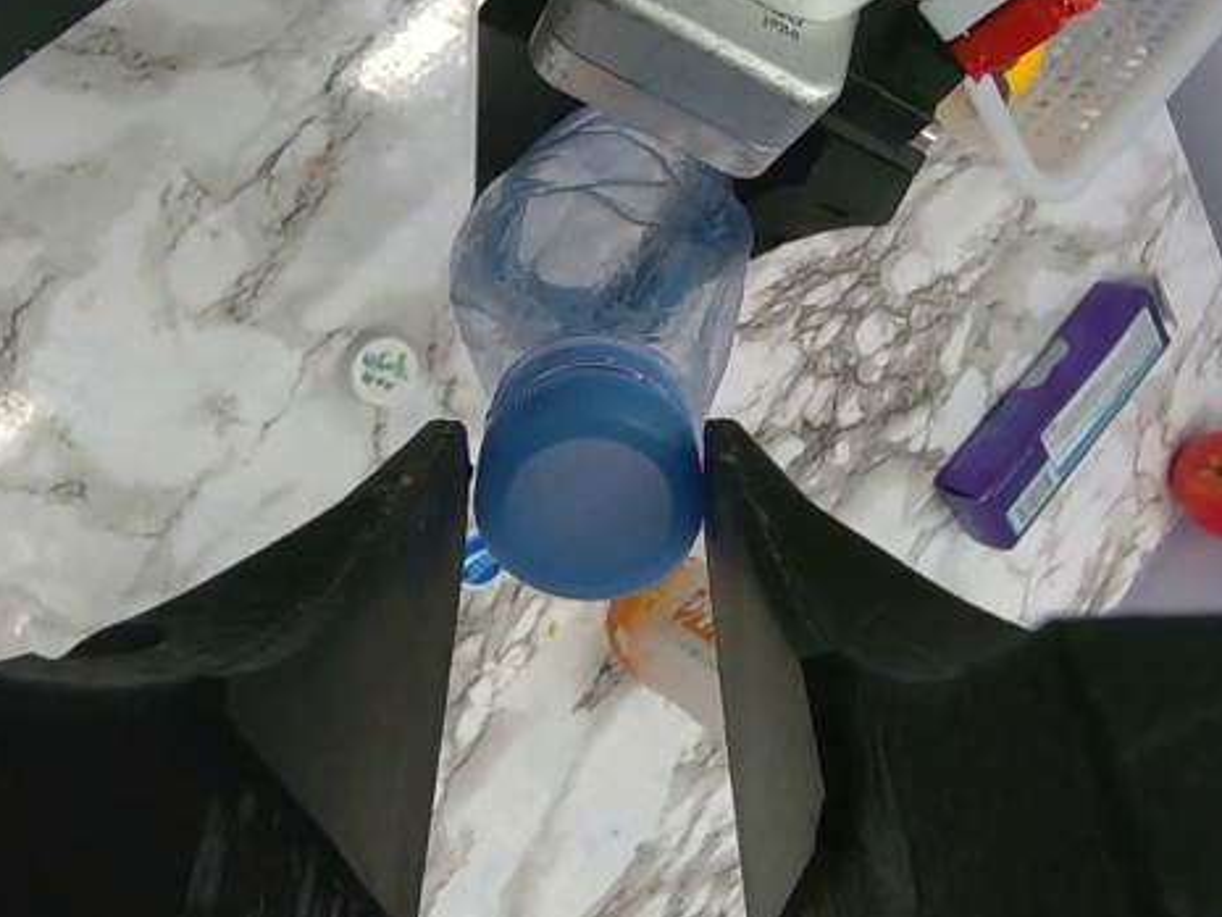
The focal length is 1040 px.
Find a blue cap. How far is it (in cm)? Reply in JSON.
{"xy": [592, 487], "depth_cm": 13.6}
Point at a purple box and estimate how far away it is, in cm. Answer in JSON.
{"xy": [1034, 437], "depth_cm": 61.6}
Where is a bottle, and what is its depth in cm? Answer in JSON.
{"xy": [597, 271], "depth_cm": 18.1}
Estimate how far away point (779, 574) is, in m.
0.089
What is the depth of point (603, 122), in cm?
21.0
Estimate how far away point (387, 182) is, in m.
0.428
